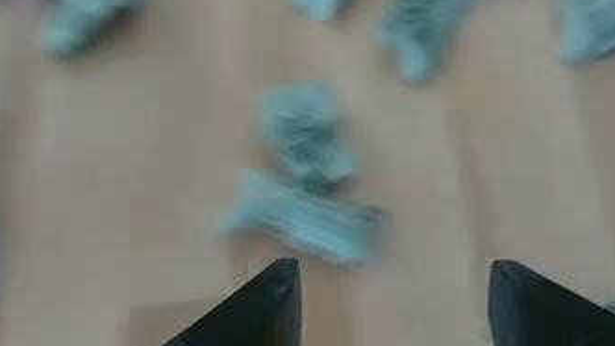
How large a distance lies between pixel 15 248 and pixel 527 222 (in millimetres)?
197

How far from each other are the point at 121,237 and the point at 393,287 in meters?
0.107

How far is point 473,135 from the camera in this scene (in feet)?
0.726

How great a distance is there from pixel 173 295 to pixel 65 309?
0.043 metres

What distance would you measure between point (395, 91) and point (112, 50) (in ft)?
0.426

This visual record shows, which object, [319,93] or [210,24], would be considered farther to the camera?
[210,24]

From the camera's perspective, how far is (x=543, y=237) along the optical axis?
20.1 centimetres

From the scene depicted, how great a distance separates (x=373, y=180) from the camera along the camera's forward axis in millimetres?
223

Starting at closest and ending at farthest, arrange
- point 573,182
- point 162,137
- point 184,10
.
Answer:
point 573,182 → point 162,137 → point 184,10

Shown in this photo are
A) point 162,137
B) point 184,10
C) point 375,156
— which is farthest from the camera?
point 184,10

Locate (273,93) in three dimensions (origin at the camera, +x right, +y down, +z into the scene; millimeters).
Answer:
(-13, -32, 245)

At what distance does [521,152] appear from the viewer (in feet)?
0.704

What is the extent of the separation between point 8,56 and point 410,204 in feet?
0.658

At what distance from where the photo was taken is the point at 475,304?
198mm

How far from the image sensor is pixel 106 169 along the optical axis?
0.820ft

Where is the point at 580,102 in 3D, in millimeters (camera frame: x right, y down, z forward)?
(102, -26, 217)

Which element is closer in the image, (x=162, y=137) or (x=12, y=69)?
(x=162, y=137)

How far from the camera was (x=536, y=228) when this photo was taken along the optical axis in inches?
7.99

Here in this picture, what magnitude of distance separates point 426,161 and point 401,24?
0.059 meters

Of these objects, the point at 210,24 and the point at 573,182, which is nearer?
the point at 573,182

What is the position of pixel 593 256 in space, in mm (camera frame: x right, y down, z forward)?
(96, 28, 195)

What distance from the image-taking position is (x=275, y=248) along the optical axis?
0.221 metres

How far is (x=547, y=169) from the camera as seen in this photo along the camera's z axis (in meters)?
0.210
